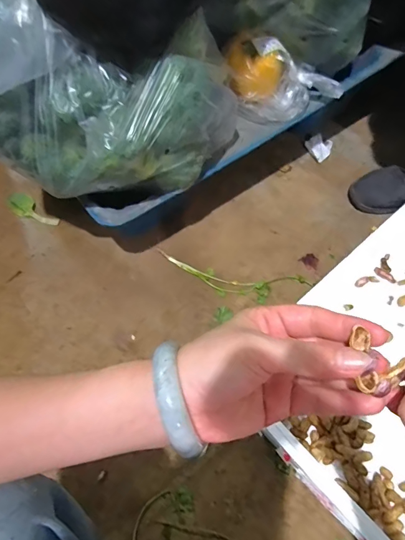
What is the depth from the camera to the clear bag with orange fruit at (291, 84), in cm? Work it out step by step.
Opposite edges: (229, 85), (341, 86)
Real size across the view ≈ 20.5 cm
Apparent size = √((341 − 229)² + (86 − 85)²) = 112 px
Focal length ≈ 380 px
Depth = focal length × real size / apparent size = 380 × 20.5 / 112 = 69.6 cm
